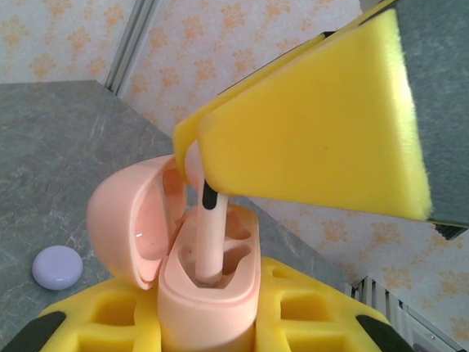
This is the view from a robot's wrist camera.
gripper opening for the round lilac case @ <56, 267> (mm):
49
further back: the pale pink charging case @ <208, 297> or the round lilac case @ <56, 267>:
round lilac case
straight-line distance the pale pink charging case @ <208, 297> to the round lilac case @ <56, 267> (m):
0.326
